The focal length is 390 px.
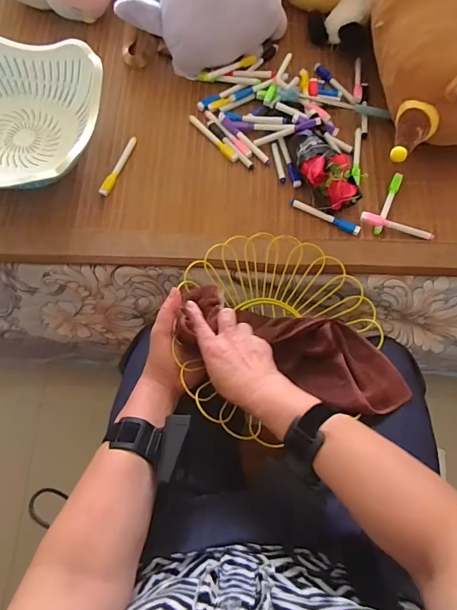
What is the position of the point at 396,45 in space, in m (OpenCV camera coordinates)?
(0.244, -0.377, 0.570)

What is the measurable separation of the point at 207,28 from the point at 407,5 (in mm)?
297

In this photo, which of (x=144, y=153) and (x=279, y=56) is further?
(x=279, y=56)

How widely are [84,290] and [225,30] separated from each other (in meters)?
0.48

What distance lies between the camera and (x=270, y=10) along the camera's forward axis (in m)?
0.64

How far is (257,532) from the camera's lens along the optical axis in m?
0.42

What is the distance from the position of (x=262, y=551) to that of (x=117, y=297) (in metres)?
0.41

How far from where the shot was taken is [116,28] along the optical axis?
0.73 meters

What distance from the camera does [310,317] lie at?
1.932 ft

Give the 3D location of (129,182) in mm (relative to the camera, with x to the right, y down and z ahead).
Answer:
(-156, -193, 619)

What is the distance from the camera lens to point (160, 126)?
0.66 m

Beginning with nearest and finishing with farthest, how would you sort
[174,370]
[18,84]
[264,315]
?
[174,370] → [264,315] → [18,84]

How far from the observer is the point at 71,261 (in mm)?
589

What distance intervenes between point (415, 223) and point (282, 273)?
0.22 m

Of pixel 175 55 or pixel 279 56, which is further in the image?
pixel 279 56

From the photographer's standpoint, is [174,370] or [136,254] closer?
[174,370]

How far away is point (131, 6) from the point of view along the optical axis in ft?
2.04

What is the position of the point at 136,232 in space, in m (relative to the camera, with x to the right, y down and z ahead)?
(-0.140, -0.110, 0.594)

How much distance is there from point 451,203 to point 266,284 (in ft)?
1.08

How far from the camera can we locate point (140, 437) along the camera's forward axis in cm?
41.4

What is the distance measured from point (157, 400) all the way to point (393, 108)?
55.1cm

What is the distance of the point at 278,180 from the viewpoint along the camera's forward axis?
2.053ft

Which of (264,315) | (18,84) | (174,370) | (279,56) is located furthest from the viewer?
(279,56)
